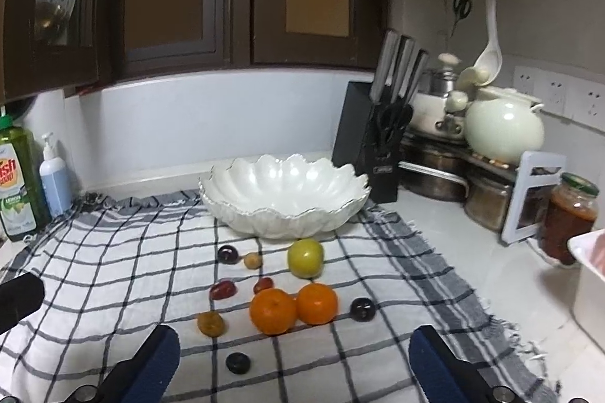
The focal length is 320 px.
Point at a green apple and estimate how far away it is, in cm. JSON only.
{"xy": [304, 257], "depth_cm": 37.5}
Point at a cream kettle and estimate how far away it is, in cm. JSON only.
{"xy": [502, 130], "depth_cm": 41.9}
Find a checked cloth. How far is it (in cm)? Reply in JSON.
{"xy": [186, 273], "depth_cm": 39.7}
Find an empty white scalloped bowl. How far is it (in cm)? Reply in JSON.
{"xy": [284, 196], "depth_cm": 60.5}
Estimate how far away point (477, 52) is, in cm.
50.5
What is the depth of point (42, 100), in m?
0.453
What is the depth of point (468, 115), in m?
0.479
